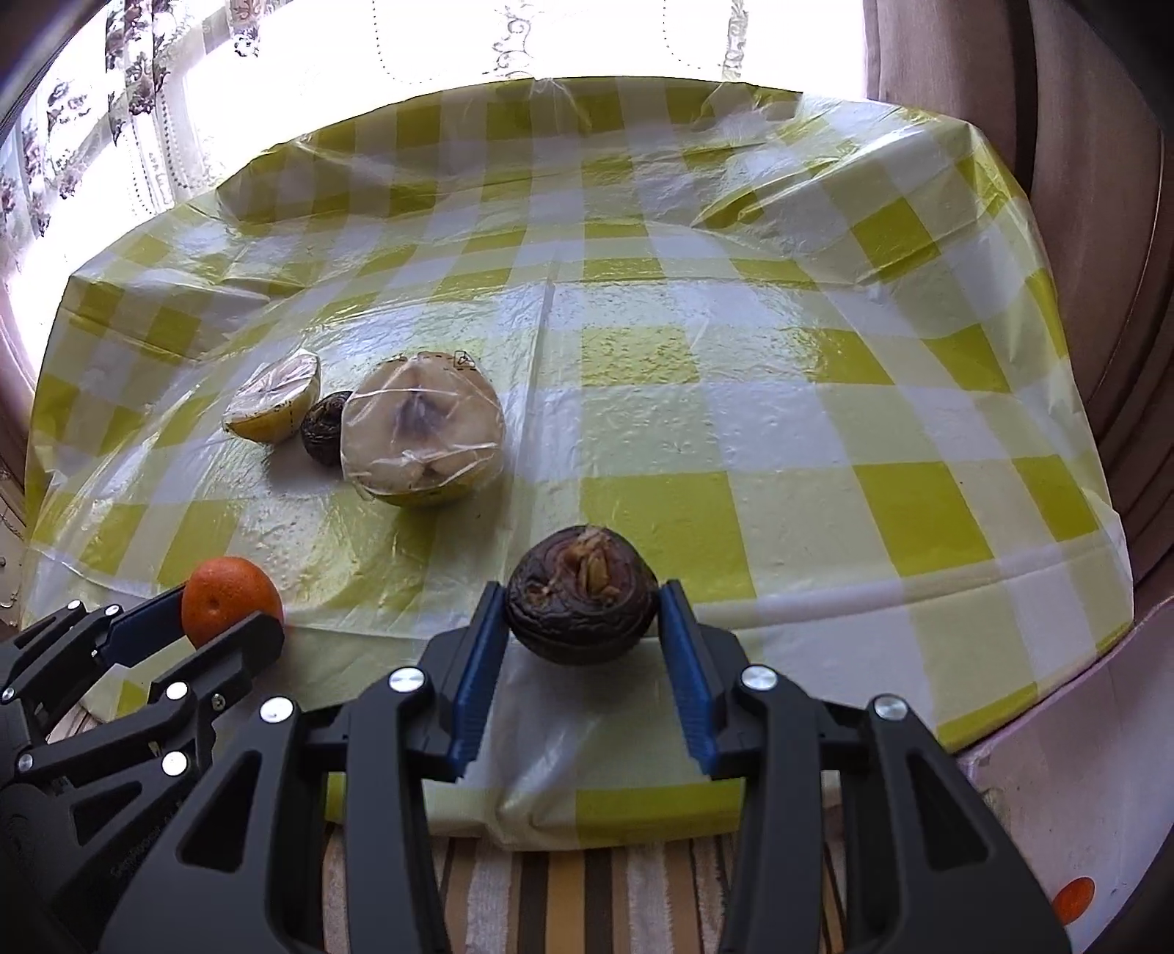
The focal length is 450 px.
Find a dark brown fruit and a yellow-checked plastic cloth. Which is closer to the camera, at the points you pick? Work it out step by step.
Dark brown fruit: at (580, 594), depth ≈ 10.7 cm
Yellow-checked plastic cloth: at (764, 332), depth ≈ 23.3 cm
Compare the depths: 10.7 < 23.3
Answer: dark brown fruit
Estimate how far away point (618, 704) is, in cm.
11.7
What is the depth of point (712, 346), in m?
0.225
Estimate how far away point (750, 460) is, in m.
0.171
